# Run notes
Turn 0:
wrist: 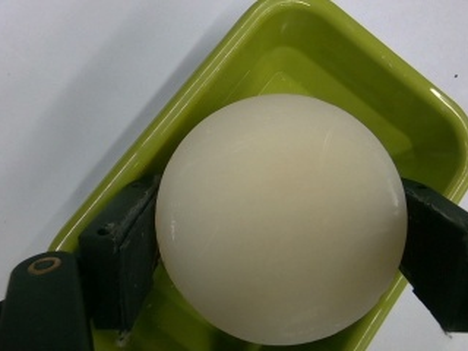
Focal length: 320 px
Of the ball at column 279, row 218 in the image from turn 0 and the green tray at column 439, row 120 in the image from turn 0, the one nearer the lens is the ball.
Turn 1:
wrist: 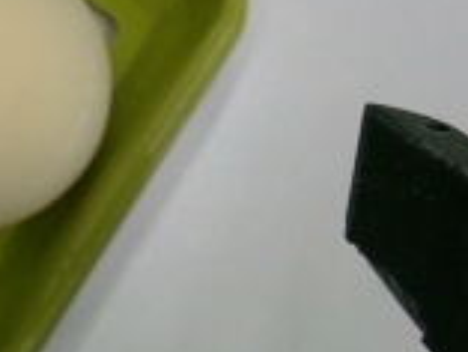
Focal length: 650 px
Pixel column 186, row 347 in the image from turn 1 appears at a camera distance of 7.1 inches.
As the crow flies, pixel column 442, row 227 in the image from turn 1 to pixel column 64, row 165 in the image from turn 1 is 3.0 inches.
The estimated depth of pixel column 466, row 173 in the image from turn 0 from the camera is 4.0 inches.
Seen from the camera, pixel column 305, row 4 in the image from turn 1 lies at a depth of 8.1 inches.
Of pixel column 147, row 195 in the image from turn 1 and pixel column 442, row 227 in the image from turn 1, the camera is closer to pixel column 442, row 227 in the image from turn 1.
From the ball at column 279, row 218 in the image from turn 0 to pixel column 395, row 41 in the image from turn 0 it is 4.7 inches.
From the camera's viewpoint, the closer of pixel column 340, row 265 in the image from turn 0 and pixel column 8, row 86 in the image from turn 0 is pixel column 340, row 265 in the image from turn 0.
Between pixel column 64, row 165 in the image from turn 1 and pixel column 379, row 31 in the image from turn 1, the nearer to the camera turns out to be pixel column 64, row 165 in the image from turn 1.
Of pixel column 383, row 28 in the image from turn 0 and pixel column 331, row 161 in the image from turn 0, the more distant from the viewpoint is pixel column 383, row 28 in the image from turn 0.
